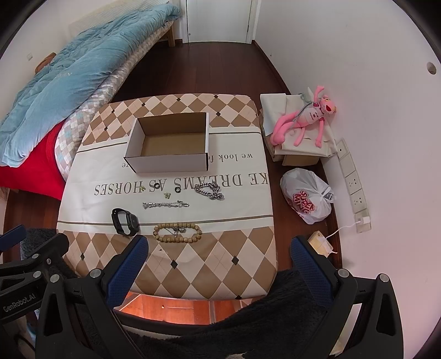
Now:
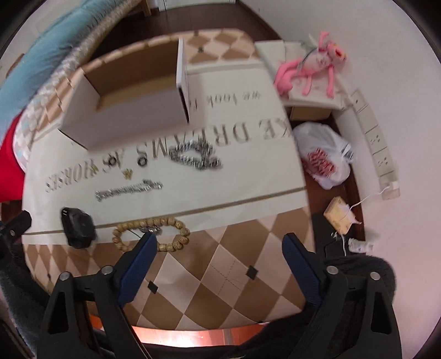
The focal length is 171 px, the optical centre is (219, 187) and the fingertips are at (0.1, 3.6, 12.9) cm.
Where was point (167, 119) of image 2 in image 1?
[195, 167]
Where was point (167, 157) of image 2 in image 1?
[193, 189]
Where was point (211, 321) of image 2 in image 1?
[207, 290]
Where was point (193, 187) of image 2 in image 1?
[207, 208]
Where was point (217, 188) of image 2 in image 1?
[220, 210]
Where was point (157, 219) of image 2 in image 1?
[184, 223]
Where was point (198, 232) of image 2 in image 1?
[207, 233]
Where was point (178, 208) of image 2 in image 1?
[197, 219]
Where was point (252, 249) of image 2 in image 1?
[236, 246]
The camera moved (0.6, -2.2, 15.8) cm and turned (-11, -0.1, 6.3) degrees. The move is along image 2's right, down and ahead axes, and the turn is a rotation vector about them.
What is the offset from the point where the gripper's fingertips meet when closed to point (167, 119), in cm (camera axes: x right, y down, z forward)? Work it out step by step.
Same point in image 1: (195, 167)
Lens distortion: too large to triangulate
Depth ≈ 20.0 cm
Right of the camera ≈ -6.6 cm
Down from the camera ≈ -8.7 cm
From the fingertips = (right, down, depth) − fingertips = (-6.6, -8.7, 20.0) − (0.1, 3.6, 12.9) = (-6.7, -12.3, 7.1) cm
If I closed now, would that point be between the fingertips? no
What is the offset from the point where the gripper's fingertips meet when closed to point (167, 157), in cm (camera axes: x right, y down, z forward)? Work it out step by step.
Same point in image 1: (193, 189)
Lens distortion: too large to triangulate
Depth ≈ 20.5 cm
Right of the camera ≈ -6.5 cm
Down from the camera ≈ -3.8 cm
From the fingertips = (right, down, depth) − fingertips = (-6.5, -3.8, 20.5) − (0.1, 3.6, 12.9) = (-6.6, -7.4, 7.6) cm
If I closed now, would that point be between the fingertips? no
